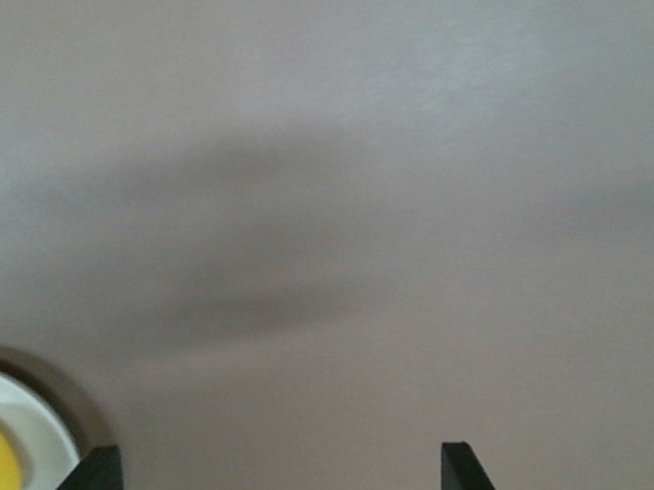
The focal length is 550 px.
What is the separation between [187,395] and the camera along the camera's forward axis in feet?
1.360

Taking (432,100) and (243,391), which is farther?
(243,391)

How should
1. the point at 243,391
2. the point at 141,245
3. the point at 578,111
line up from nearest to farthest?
the point at 578,111
the point at 141,245
the point at 243,391

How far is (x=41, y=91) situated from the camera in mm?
364

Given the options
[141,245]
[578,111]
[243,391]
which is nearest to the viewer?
[578,111]

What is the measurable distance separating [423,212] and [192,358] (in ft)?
0.661

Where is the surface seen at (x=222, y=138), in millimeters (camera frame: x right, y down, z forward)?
(-71, -72, 368)

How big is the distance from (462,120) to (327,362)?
7.77 inches

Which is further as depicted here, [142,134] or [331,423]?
[331,423]

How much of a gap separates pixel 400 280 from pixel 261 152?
0.132 m

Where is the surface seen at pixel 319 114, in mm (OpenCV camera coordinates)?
(-5, -87, 362)

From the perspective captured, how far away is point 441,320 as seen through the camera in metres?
0.394

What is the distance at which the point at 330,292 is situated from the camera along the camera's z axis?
0.391m

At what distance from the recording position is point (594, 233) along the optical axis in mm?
376

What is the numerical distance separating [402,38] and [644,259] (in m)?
0.226

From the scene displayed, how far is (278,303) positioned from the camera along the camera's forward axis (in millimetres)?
395

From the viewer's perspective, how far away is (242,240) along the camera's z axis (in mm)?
384

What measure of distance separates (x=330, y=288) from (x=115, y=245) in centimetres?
15.7

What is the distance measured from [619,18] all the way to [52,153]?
0.384 m

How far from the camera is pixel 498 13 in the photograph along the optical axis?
0.345 metres

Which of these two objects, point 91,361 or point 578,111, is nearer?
point 578,111

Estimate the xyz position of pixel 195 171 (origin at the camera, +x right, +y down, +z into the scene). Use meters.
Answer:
(-0.091, -0.050, 0.374)

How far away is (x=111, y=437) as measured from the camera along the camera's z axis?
0.425 m
